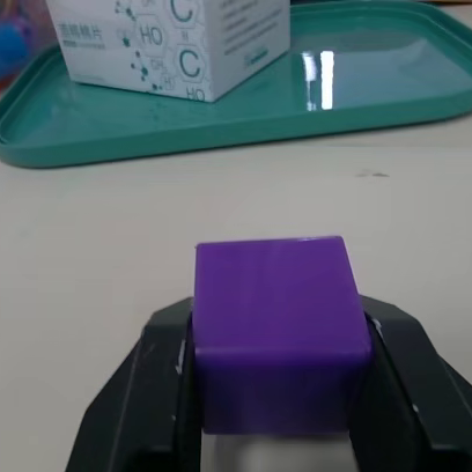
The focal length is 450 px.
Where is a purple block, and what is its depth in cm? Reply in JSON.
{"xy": [280, 329], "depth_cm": 7.4}
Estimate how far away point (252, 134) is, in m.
0.203
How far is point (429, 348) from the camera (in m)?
0.068
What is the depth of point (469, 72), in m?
0.233
